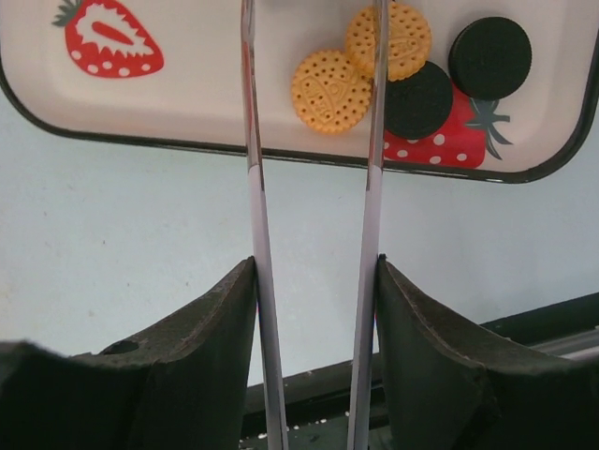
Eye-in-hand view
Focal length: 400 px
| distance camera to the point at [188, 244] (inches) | 11.0 |
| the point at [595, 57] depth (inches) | 8.8 |
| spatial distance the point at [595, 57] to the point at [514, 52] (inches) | 1.9 |
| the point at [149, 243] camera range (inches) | 11.0 |
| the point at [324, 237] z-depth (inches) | 10.8 |
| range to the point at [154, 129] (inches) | 10.2 |
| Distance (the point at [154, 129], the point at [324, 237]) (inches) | 5.1 |
